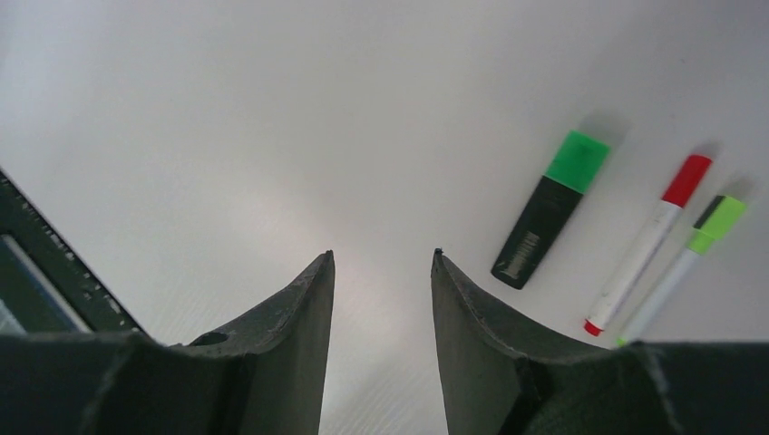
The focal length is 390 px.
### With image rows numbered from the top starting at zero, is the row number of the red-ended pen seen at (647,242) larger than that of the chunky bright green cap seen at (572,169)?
yes

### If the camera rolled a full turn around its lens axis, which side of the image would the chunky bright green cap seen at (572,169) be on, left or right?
right

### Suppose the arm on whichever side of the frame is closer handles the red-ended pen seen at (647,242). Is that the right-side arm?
yes

